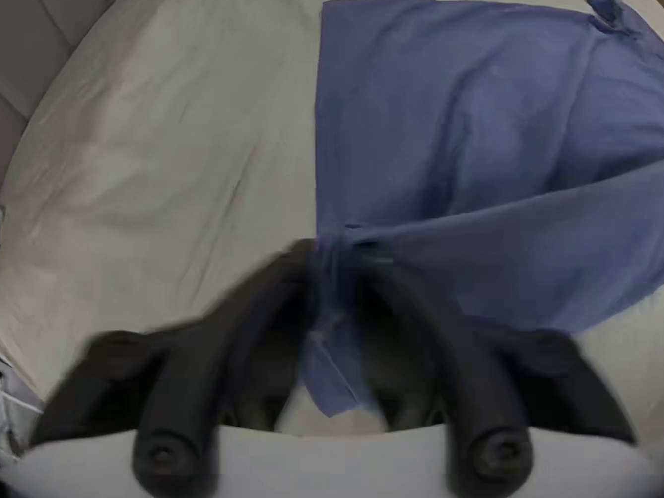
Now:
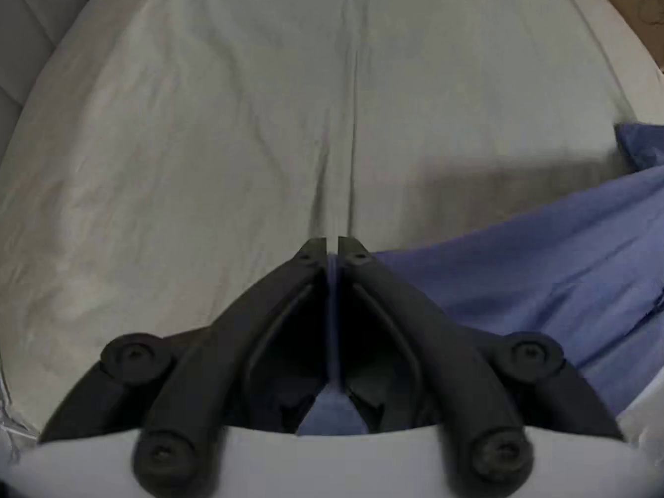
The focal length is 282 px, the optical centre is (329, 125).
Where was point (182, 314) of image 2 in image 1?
[210, 181]
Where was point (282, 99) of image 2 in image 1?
[326, 8]
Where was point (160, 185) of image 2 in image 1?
[208, 73]
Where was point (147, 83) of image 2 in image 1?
[202, 10]
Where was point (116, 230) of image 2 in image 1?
[155, 114]
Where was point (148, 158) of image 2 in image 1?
[198, 56]
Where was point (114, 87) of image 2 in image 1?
[169, 18]
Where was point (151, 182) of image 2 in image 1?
[199, 72]
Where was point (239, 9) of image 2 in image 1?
out of view
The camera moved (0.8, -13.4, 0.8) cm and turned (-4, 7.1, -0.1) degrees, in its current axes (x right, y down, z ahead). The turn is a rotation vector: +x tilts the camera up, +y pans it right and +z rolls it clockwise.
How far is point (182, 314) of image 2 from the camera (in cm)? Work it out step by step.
Same point in image 1: (210, 181)
Lens distortion: too large to triangulate
Depth by eye ≈ 18.7 cm
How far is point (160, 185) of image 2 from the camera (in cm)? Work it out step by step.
Same point in image 1: (208, 73)
Lens distortion: too large to triangulate
Depth by eye ≈ 24.6 cm
